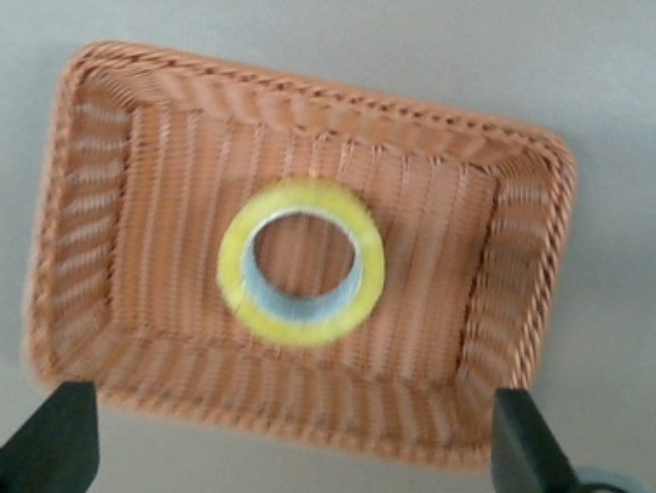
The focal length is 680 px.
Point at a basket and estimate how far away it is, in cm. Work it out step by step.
Position in the image: (89, 200)
Opposite edges: (40, 209), (550, 307)
Span in the image = sqrt((550 - 40)**2 + (307 - 209)**2) = 519 px
True span ~ 34.6 cm
Depth = focal length * true span / span in the image = 680 * 34.6 / 519 = 45.3 cm
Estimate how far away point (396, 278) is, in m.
0.513
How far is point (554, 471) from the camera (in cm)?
11.5
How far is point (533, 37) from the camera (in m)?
0.495
